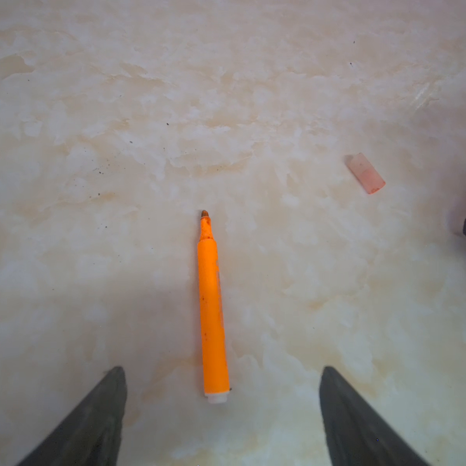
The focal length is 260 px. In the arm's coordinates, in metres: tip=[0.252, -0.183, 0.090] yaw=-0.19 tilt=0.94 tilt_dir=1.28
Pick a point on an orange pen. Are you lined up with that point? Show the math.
Orange pen: pixel (211, 306)
Where the gripper would land if it went straight down: (199, 379)
Offset right in the picture ≈ 0.004 m
Offset up in the picture ≈ 0.041 m
Picture right, in the arm's axes = (cos(yaw), sin(yaw)) = (cos(-0.19), sin(-0.19)) = (0.982, -0.189)
Picture up, in the arm's axes = (-sin(yaw), cos(yaw)) = (0.189, 0.982)
Move = offset right × picture right + offset up × picture up = 0.004 × (0.982, -0.189) + 0.041 × (0.189, 0.982) = (0.012, 0.040) m
New position = tip + move = (0.252, -0.183) + (0.012, 0.040) = (0.264, -0.143) m
Distance to move = √(0.012² + 0.040²) = 0.042 m
Lined up (within 0.02 m)? 0.042 ≥ 0.02, so no
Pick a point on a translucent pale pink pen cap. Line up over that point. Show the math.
Translucent pale pink pen cap: pixel (359, 164)
Where the gripper would land if it went straight down: (199, 379)
Offset right in the picture ≈ 0.145 m
Offset up in the picture ≈ 0.169 m
Picture right, in the arm's axes = (cos(yaw), sin(yaw)) = (cos(-0.19), sin(-0.19)) = (0.982, -0.189)
Picture up, in the arm's axes = (-sin(yaw), cos(yaw)) = (0.189, 0.982)
Move = offset right × picture right + offset up × picture up = 0.145 × (0.982, -0.189) + 0.169 × (0.189, 0.982) = (0.174, 0.139) m
New position = tip + move = (0.252, -0.183) + (0.174, 0.139) = (0.426, -0.044) m
Distance to move = √(0.174² + 0.139²) = 0.223 m
Lined up before the move (within 0.02 m)? 0.223 ≥ 0.02, so no
